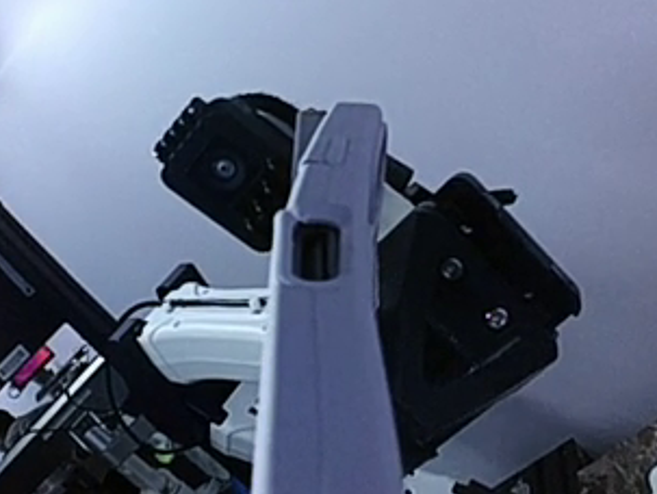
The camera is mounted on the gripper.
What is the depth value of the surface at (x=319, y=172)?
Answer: About 0.11 m
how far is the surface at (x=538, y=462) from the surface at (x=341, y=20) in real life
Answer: About 0.49 m
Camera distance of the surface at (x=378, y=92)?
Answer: About 0.65 m
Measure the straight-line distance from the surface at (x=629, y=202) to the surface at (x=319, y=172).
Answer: About 0.60 m
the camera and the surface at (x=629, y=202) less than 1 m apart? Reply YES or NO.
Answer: YES
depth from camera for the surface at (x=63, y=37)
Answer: About 0.69 m
